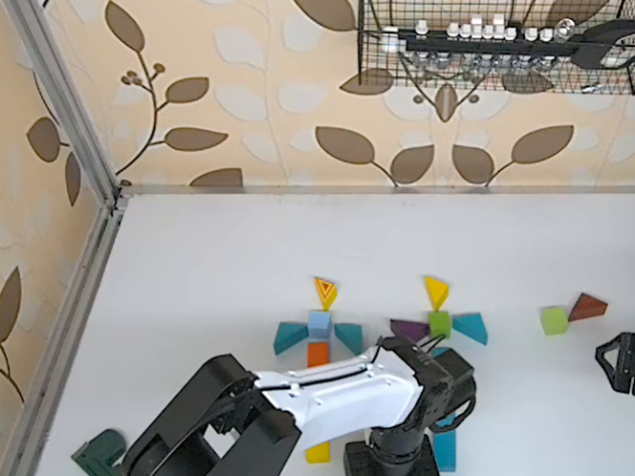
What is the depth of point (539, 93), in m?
1.132
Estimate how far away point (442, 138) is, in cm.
118.2
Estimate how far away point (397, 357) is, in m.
0.672
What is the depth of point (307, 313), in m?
1.049
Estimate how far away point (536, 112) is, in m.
1.140
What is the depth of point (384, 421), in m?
0.656
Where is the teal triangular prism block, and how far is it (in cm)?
(286, 335), 100.7 cm
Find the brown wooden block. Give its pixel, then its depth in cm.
(586, 306), 104.9 cm
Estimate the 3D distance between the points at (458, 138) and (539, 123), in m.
0.136
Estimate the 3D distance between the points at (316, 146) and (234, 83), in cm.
17.1
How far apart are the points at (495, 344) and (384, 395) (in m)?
0.446
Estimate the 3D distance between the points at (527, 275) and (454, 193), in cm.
24.0
